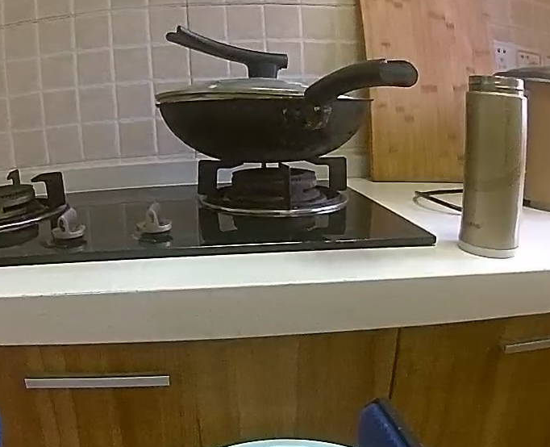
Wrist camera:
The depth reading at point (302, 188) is 69.6 cm.
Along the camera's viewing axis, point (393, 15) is 93.5 cm out.
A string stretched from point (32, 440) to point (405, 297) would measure 40.6 cm.
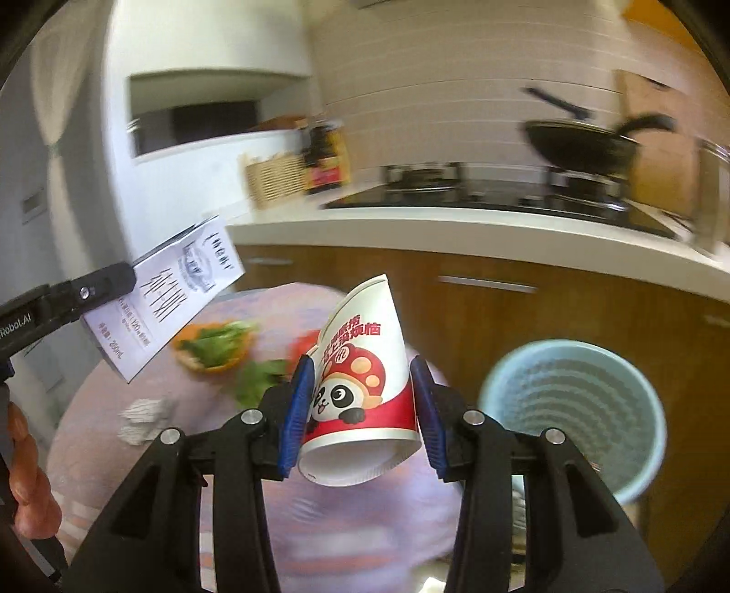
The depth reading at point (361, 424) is 9.0 cm.
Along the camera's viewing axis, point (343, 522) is 15.4 cm out.
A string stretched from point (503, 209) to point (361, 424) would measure 42.5 cm.
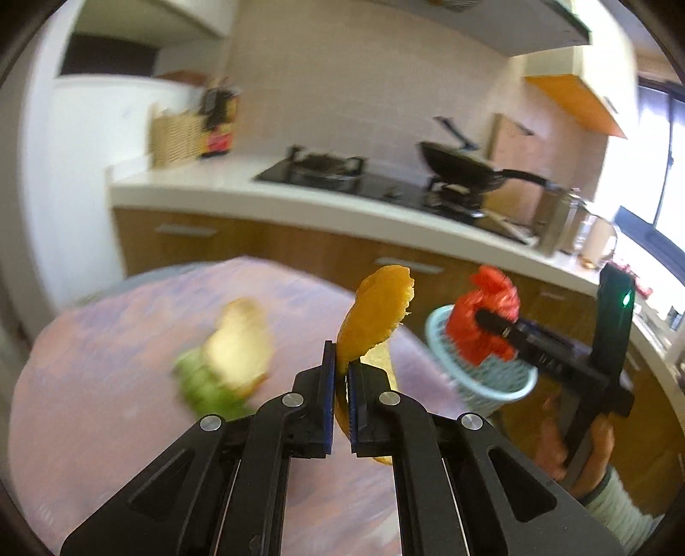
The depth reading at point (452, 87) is 76.1 cm.
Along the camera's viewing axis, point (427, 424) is 6.1 cm out.
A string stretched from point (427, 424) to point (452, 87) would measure 115.1 cm.
